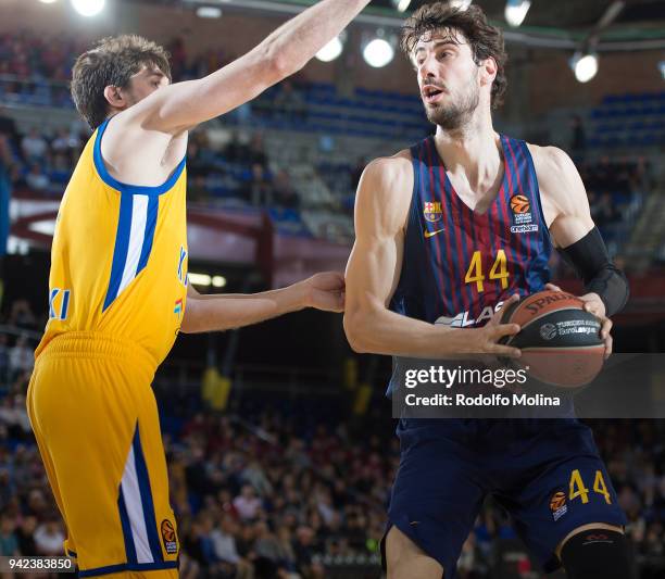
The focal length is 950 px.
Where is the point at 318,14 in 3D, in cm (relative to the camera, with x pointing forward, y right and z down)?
(352, -5, -102)

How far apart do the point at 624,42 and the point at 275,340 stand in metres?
10.7

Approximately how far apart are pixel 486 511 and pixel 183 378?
7554mm

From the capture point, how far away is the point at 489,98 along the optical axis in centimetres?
434

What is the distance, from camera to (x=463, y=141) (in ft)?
13.7

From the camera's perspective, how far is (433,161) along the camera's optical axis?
414cm

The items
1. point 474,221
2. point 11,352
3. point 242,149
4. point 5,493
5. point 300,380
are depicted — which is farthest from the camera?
point 300,380

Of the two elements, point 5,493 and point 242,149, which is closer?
point 5,493

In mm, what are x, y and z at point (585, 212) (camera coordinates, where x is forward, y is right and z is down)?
(4109, 1098, -335)

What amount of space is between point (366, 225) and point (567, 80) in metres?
23.3

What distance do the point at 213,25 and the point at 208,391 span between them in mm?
10905

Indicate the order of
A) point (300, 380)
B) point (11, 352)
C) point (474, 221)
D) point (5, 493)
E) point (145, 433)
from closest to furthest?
point (145, 433)
point (474, 221)
point (5, 493)
point (11, 352)
point (300, 380)

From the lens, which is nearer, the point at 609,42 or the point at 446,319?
the point at 446,319

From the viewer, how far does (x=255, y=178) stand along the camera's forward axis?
1841 cm

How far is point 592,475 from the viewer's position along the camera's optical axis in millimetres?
3646

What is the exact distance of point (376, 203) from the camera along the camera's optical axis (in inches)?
157

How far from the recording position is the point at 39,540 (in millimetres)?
10414

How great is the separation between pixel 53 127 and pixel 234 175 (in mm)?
3510

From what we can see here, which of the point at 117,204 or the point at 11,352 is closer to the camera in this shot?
the point at 117,204

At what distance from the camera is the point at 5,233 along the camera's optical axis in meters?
11.1

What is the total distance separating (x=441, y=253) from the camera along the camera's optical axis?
3.94 m

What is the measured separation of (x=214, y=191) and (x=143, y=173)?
14397mm

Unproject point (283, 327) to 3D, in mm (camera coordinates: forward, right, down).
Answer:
(23391, -1223, 941)
